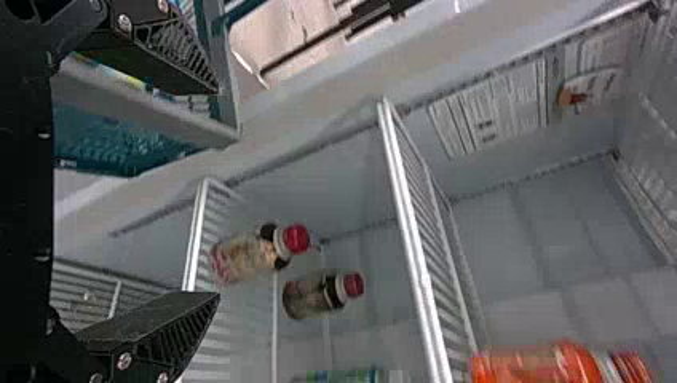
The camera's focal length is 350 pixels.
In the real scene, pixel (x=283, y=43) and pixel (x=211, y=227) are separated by one thousand four hundred eleven millimetres, point to point.
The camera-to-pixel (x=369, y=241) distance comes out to seven hundred thirty-one millimetres.
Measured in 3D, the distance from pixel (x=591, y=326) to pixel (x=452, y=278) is two hundred forty-eight millimetres.
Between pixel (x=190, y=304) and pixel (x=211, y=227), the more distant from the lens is pixel (x=211, y=227).
